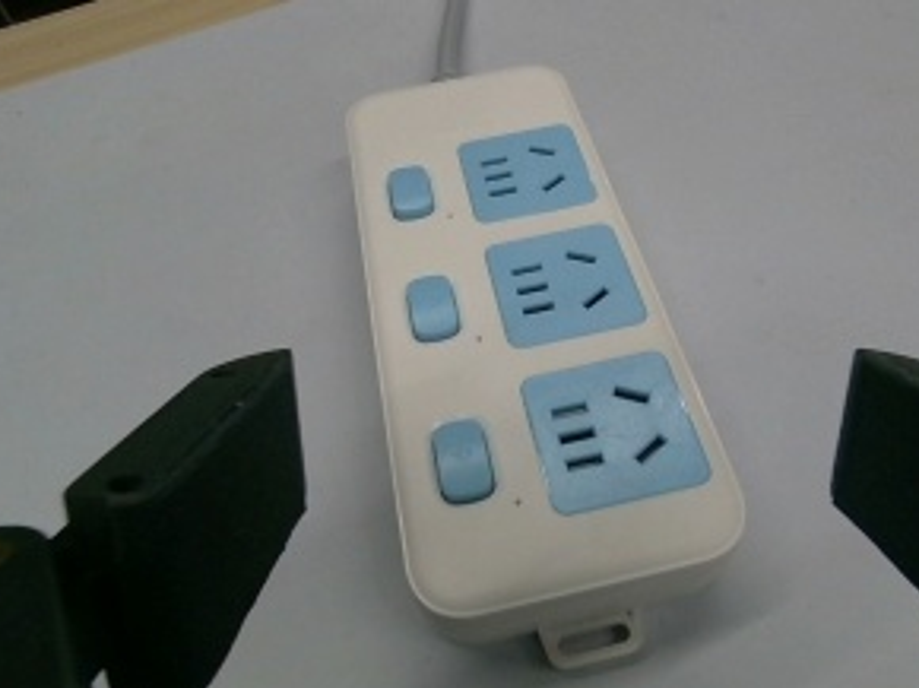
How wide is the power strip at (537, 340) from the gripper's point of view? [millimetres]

68 mm wide.

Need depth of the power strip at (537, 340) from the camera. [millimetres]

The camera is 161 mm from the power strip at (537, 340).

